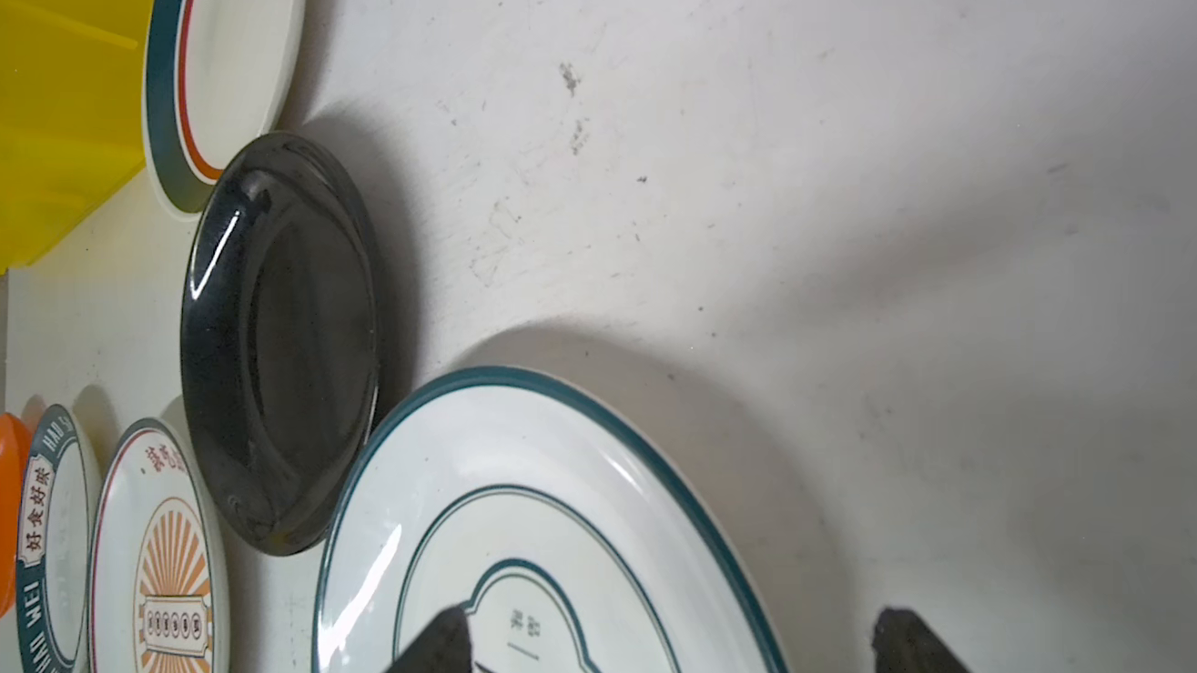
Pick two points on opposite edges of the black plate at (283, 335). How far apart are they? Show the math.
True span ≈ 14.8 cm
Edges: (280, 132), (280, 554)
Span in pixels = 554 - 132 = 422 px
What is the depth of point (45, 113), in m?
0.333
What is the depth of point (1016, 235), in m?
0.112
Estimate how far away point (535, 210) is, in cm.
18.3
